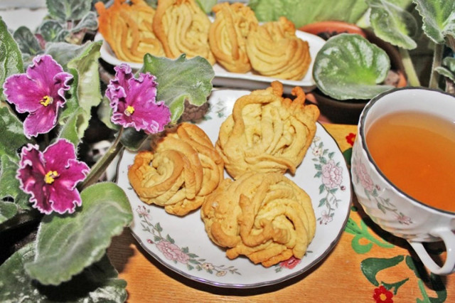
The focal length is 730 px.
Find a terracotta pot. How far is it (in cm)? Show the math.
Position in the image: (351, 105)
Edges: (341, 122), (358, 27)
Size in the image = √((358 - 341)² + (122 - 27)²) = 97 px
Physical size ≈ 8.4 cm
Depth = focal length · physical size / size in the image = 730 · 8.4 / 97 = 63.2 cm
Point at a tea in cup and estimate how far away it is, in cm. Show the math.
Position in the image: (409, 168)
Edges: (397, 89), (429, 269)
Size in the image = √((429 - 397)² + (269 - 89)²) = 183 px
Physical size ≈ 12.5 cm
Depth = focal length · physical size / size in the image = 730 · 12.5 / 183 = 49.9 cm
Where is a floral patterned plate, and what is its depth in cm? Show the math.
Position in the image: (209, 256)
Edges: (138, 241), (350, 188)
Size in the image = √((350 - 138)² + (241 - 188)²) = 219 px
Physical size ≈ 15.0 cm
Depth = focal length · physical size / size in the image = 730 · 15.0 / 219 = 50.0 cm
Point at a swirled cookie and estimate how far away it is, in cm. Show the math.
Position in the image: (259, 218)
Edges: (201, 208), (315, 226)
Size in the image = √((315 - 201)² + (226 - 208)²) = 115 px
Physical size ≈ 7.6 cm
Depth = focal length · physical size / size in the image = 730 · 7.6 / 115 = 48.2 cm
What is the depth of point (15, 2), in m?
0.73
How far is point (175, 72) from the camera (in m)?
0.47
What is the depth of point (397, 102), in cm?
51.1
